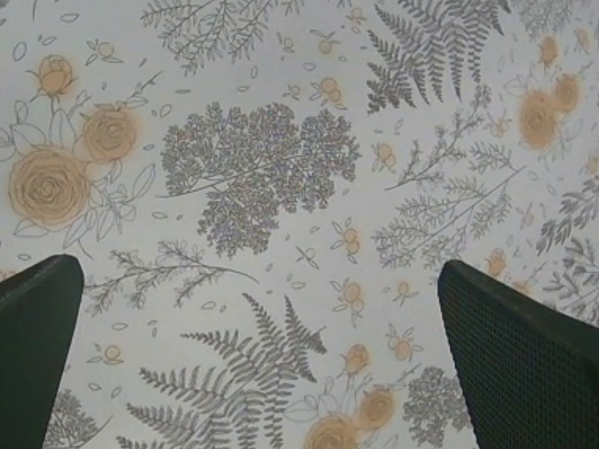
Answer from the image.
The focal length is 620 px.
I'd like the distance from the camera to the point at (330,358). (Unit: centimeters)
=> Roughly 39.6 cm.
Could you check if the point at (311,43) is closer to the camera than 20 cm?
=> Nope
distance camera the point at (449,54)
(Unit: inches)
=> 17.0 in or so.
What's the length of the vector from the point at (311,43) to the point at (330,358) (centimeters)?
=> Just about 19.7 cm.
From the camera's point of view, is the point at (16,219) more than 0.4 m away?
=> Nope
